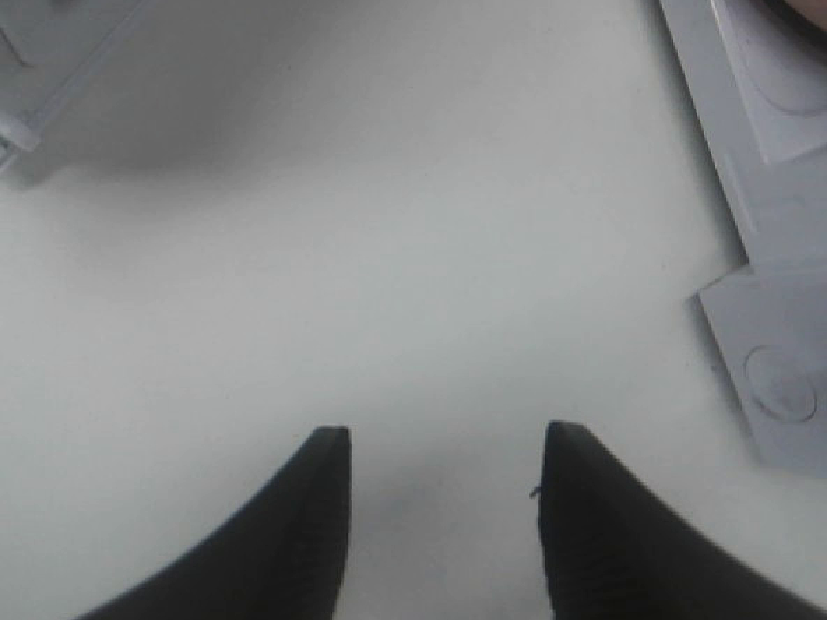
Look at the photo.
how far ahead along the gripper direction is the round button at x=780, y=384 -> about 16.6 cm
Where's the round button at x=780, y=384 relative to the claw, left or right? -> right
